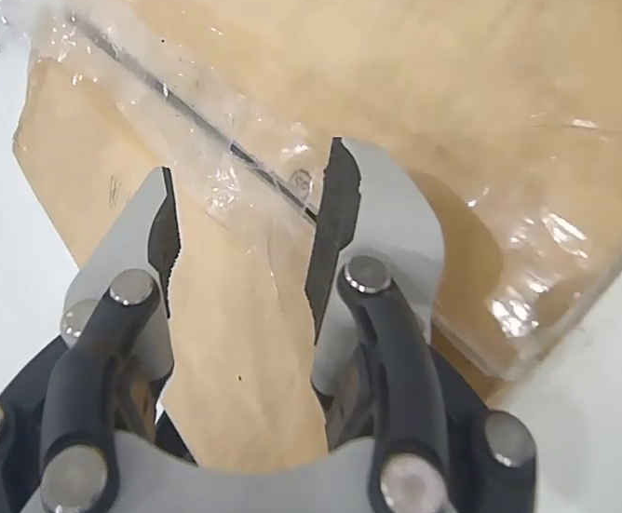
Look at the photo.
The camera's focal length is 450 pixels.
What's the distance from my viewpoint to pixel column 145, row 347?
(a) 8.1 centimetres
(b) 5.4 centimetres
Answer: a
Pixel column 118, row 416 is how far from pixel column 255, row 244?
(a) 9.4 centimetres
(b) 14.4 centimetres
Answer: a
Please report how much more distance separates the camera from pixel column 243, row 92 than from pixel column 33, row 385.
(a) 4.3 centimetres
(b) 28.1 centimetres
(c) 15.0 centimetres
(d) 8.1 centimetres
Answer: d
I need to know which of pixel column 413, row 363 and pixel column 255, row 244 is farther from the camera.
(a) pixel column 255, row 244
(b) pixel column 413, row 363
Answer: a
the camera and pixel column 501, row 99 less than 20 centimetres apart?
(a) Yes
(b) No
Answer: a
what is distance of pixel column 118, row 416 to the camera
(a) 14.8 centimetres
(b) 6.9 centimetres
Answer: b
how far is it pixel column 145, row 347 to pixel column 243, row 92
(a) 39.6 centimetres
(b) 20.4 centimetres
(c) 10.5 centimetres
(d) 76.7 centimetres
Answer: c
